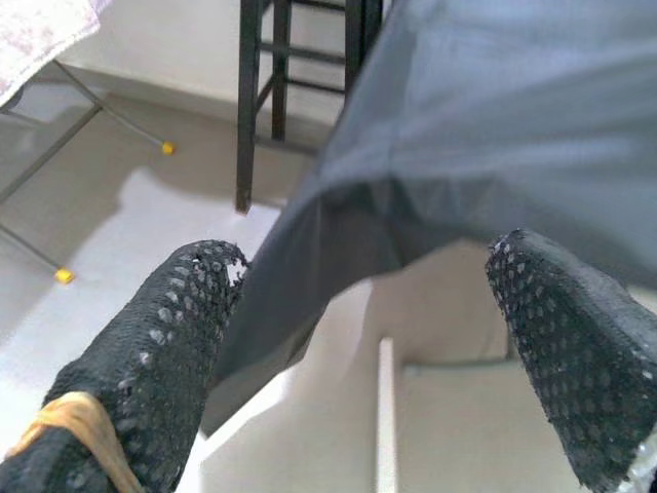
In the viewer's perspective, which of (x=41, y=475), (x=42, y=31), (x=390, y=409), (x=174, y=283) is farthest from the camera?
(x=390, y=409)

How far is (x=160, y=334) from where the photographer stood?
6.4 cm

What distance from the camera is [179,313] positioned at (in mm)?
70

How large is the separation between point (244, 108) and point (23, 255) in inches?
23.05

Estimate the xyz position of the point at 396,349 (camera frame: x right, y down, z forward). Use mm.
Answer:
(131, 217, 819)

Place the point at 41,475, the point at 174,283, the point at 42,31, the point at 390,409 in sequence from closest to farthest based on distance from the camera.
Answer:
the point at 41,475
the point at 174,283
the point at 42,31
the point at 390,409

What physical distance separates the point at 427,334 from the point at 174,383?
82.0cm

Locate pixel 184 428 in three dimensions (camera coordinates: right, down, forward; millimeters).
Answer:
(-24, 31, 69)

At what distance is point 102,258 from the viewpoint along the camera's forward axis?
0.902 metres

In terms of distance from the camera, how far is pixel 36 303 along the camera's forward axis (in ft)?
2.746

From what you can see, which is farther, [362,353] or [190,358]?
[362,353]

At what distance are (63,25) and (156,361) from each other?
668 millimetres

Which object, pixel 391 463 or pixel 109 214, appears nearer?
pixel 391 463

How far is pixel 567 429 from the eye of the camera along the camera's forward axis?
0.072 metres

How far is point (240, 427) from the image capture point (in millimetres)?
730

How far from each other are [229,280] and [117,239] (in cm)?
95.5

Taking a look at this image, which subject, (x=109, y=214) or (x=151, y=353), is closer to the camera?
(x=151, y=353)

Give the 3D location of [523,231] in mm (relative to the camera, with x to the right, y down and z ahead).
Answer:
(44, -2, 94)

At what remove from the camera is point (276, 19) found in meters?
0.828

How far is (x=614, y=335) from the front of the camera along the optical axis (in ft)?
0.202

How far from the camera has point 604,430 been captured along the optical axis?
0.209 feet

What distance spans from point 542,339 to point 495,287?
22 mm

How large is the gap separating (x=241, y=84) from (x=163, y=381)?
0.779 meters
